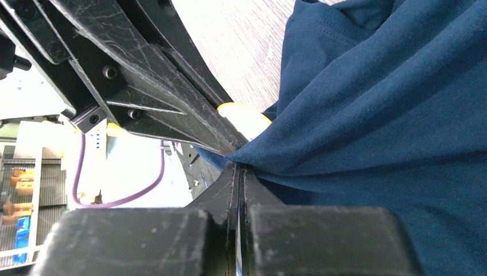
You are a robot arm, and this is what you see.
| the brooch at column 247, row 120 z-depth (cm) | 12.3 |
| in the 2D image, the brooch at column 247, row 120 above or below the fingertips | above |
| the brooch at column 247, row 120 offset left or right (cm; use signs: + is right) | 0.4 |
